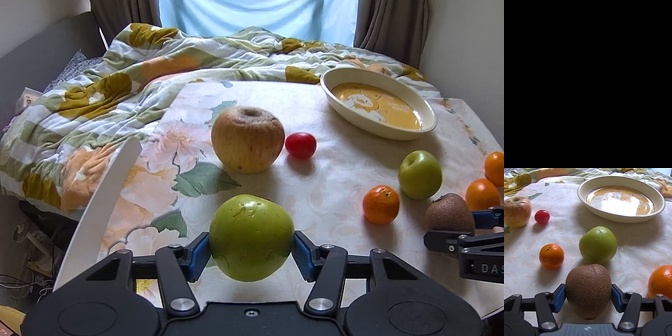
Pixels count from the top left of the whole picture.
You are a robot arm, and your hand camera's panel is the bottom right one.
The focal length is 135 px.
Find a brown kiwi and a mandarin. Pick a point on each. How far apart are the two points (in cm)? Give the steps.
Brown kiwi: pixel (588, 290), depth: about 11.1 cm
Mandarin: pixel (551, 256), depth: about 17.2 cm
Offset across the image: about 5.5 cm
Depth offset = 17.2 - 11.1 = 6.1 cm
Total distance = sqrt(offset across the image^2 + depth offset^2) = sqrt(5.5^2 + 6.1^2) = 8.2 cm
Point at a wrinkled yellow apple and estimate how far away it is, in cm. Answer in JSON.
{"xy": [516, 211], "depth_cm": 21.2}
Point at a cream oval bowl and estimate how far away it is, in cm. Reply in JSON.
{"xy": [621, 216], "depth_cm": 20.6}
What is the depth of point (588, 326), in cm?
5.7
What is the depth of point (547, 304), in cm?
8.1
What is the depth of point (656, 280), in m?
0.14
